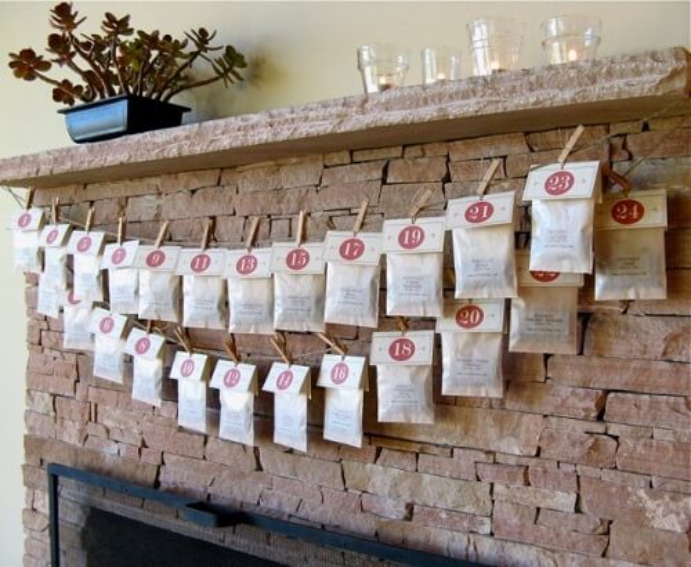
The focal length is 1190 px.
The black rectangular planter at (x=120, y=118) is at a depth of 222.7 cm.
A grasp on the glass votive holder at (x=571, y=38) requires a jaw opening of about 9.0 cm.
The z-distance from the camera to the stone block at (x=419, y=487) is 193.7 cm.
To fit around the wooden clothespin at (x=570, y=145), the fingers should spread 1.0 cm.
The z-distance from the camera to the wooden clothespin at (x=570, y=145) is 172.4 cm.
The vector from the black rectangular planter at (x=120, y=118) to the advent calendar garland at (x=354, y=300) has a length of 62.3 cm.
